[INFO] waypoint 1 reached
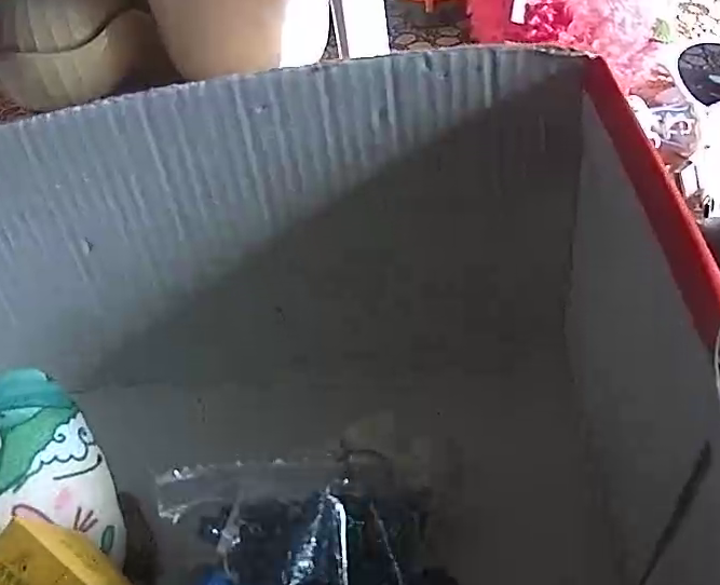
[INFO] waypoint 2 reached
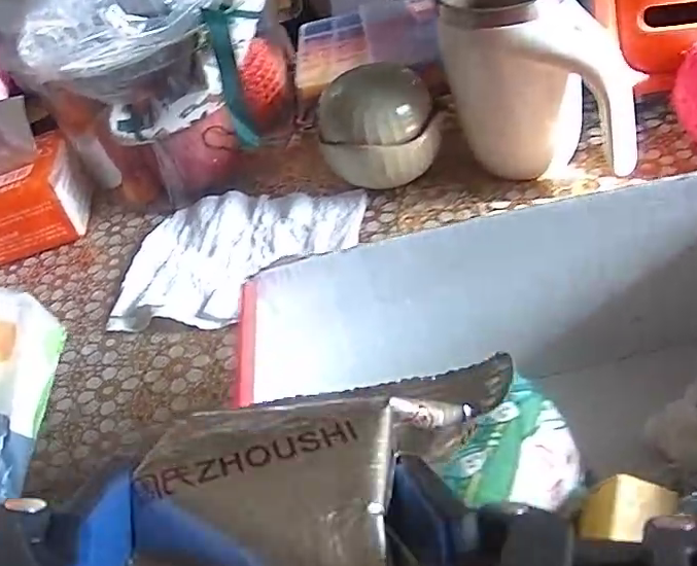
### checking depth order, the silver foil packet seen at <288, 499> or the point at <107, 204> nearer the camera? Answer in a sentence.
Between the silver foil packet seen at <288, 499> and the point at <107, 204>, the one that comes first in depth is the silver foil packet seen at <288, 499>.

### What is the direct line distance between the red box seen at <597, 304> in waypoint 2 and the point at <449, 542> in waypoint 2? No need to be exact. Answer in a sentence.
Taking depth into account, the red box seen at <597, 304> in waypoint 2 and the point at <449, 542> in waypoint 2 are 29 centimeters apart.

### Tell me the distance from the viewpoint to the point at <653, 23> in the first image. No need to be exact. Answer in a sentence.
The point at <653, 23> in the first image is at a depth of 34 centimeters.

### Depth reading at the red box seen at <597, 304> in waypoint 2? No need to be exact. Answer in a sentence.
The distance from the camera to the red box seen at <597, 304> in waypoint 2 comes out to 37 centimeters.

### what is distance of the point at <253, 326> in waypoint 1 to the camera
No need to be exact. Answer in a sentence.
The point at <253, 326> in waypoint 1 is at a depth of 26 centimeters.

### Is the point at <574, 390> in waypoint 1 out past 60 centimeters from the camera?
no

